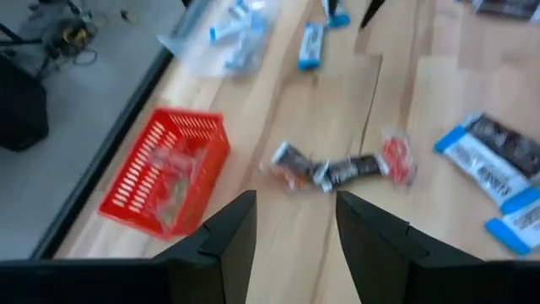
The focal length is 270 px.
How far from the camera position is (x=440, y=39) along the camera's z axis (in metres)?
0.354

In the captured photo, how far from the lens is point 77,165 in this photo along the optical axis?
1.715m

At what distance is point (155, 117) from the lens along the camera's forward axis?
1.189 ft

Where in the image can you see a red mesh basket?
[164, 182]

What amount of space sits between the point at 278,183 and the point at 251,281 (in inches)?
4.33

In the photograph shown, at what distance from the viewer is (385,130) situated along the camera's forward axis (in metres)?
0.318

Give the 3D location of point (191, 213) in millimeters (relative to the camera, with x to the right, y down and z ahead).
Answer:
(-89, 65, 302)

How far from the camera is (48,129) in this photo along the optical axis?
1.967 meters

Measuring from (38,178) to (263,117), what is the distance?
205.6 cm

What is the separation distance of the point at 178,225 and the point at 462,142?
0.303m

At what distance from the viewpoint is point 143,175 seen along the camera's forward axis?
356 mm

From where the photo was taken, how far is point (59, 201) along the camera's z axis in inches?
63.68

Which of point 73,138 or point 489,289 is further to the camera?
point 73,138

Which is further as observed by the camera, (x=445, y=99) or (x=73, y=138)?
(x=73, y=138)

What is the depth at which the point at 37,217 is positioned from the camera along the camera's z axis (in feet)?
5.267

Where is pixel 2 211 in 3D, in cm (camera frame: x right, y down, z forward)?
(-170.0, 35.6, 170.5)

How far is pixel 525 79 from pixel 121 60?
242.8 centimetres

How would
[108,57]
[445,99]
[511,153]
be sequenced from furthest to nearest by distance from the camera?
[108,57]
[445,99]
[511,153]
